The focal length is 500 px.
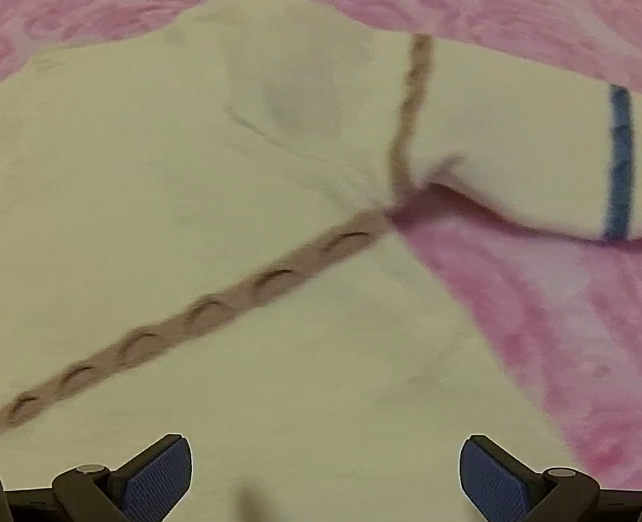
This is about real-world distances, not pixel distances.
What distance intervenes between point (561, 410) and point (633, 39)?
306mm

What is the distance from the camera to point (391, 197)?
25.7 centimetres

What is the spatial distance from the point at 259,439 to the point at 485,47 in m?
0.282

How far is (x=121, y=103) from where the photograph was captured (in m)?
0.313

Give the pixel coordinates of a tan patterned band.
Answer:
[217,310]

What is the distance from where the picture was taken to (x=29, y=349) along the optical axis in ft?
0.752

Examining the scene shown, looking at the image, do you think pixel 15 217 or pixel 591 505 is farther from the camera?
pixel 15 217

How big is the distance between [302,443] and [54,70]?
336 millimetres

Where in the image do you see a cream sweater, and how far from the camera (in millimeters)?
(162, 221), 261 millimeters

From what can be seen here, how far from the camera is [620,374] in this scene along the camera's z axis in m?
0.200

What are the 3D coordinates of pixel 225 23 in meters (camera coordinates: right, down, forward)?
(-0.069, -0.177, 0.344)

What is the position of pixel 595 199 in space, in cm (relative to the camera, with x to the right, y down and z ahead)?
(14.8, -3.7, 24.8)

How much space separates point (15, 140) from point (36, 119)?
21mm

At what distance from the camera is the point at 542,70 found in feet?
0.985

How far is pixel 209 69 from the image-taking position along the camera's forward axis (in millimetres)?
319

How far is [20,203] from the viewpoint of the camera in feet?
0.925

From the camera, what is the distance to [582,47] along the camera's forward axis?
0.313m

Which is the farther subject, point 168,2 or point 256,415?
point 168,2

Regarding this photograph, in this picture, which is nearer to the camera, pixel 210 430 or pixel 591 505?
pixel 591 505
